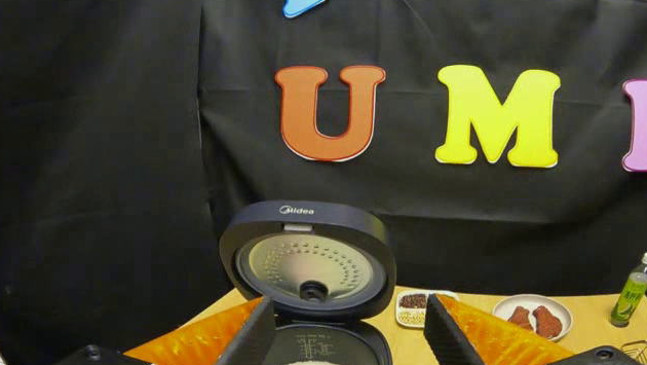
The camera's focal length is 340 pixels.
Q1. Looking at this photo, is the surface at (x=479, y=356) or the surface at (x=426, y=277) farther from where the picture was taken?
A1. the surface at (x=426, y=277)

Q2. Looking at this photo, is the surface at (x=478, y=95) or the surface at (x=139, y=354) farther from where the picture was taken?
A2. the surface at (x=478, y=95)

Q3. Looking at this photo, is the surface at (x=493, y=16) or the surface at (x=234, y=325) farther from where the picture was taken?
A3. the surface at (x=493, y=16)

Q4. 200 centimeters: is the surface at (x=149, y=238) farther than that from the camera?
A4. no

